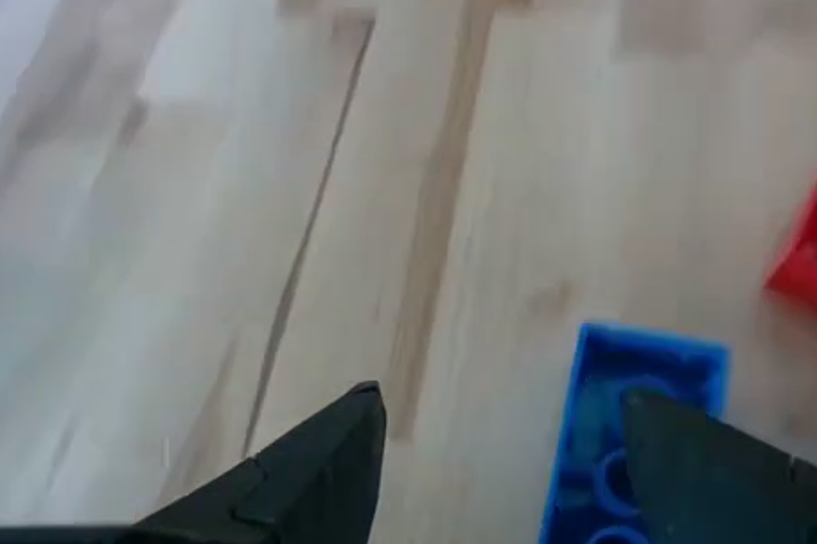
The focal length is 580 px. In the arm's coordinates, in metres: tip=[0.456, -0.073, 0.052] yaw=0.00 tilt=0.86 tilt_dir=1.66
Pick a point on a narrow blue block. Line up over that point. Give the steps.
Narrow blue block: pixel (618, 500)
Spot straight below the gripper: (510, 460)
Error right in the image ~ 0.022 m
Error up in the image ~ -0.014 m
Image right, in the arm's axes = (cos(yaw), sin(yaw)) = (cos(0.00), sin(0.00)) = (1.000, 0.000)
Image up, in the arm's axes = (-sin(yaw), cos(yaw)) = (0.000, 1.000)
Move = error right * image right + error up * image up = 0.022 * (1.000, 0.000) + (-0.014) * (0.000, 1.000) = (0.022, -0.014) m
New position = tip + move = (0.456, -0.073) + (0.022, -0.014) = (0.478, -0.087) m
Distance to move = sqrt(0.022**2 + (-0.014)**2) = 0.026 m
Lined up before the move (within 0.02 m)? 0.026 >= 0.02, so no
